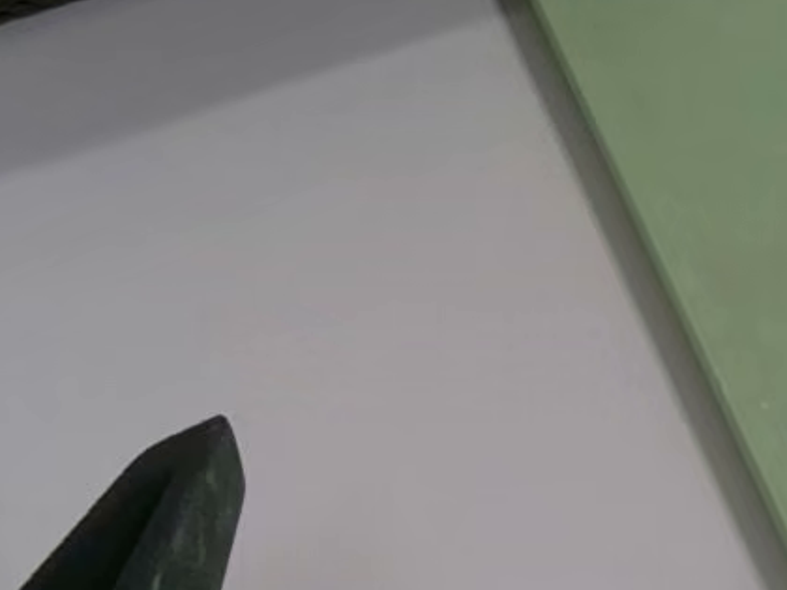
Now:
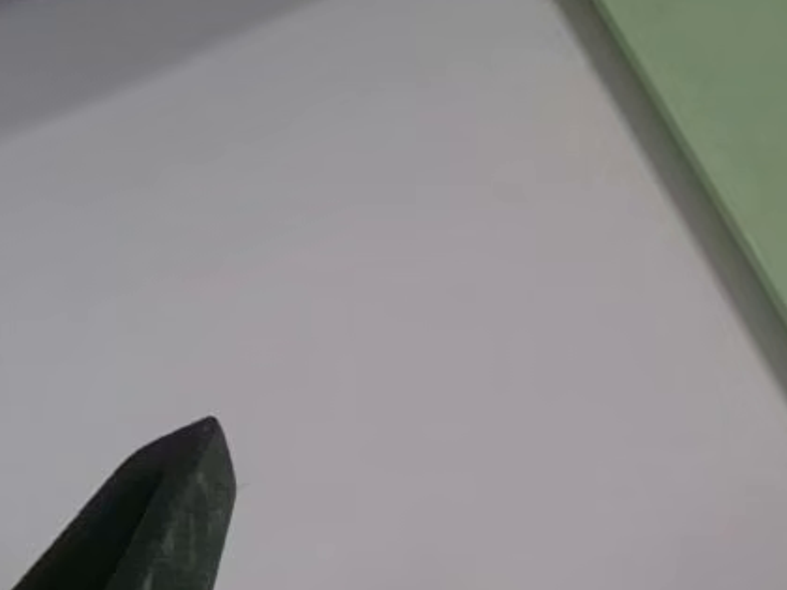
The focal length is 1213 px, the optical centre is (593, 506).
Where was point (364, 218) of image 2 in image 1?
[335, 309]
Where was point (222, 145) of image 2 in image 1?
[196, 218]
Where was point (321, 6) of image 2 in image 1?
[310, 85]
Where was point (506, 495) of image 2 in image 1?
out of view
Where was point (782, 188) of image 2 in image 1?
[753, 320]
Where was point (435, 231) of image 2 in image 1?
[405, 329]
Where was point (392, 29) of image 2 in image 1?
[380, 116]
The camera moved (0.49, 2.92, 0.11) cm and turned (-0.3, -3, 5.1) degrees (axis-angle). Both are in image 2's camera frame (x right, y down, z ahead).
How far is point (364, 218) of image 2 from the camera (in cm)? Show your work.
Same point in image 1: (335, 309)
Lens distortion: small
Without the rotation = (335, 309) rotated by (0.3, 3, -5.1) degrees = (384, 325)
Disparity in y = 325 - 218 = 107 px
Pixels from centre = 325 - 506 = -181 px
Depth = (focal length * move down - pixels from centre * move ahead) / disparity = (1213 * 2.92 - (-181) * 0.11) / 107 = (3541.96 - (-19.91)) / 107 = 3561.87 / 107 = 33.3 cm
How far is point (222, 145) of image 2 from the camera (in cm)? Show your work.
Same point in image 1: (196, 218)
Lens distortion: small
Without the rotation = (196, 218) rotated by (0.3, 3, -5.1) degrees = (241, 249)
Disparity in y = 249 - 145 = 104 px
Pixels from centre = 249 - 506 = -257 px
Depth = (focal length * move down - pixels from centre * move ahead) / disparity = (1213 * 2.92 - (-257) * 0.11) / 104 = (3541.96 - (-28.27)) / 104 = 3570.23 / 104 = 34.3 cm
